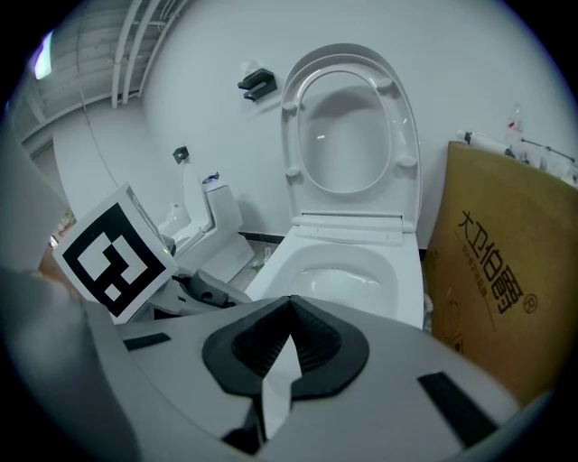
How far is the surface at (365, 203) from where the picture was taken in mm? Reply in plain English. Around 340 mm.
Looking at this photo, is the surface at (356, 285) farther from the camera than the surface at (187, 192)? No
I want to know how far the surface at (356, 285) is from the surface at (245, 138). I need it in mm. Reply in plain English. Roughly 975 mm in a straight line.
What distance separates the surface at (187, 192) from the surface at (358, 303) in mm? Reply in plain English. Roughly 1170 mm.
what is distance of the surface at (245, 138) to the camera
I need it in mm. Reply in plain English. The surface at (245, 138) sits about 751 mm away.
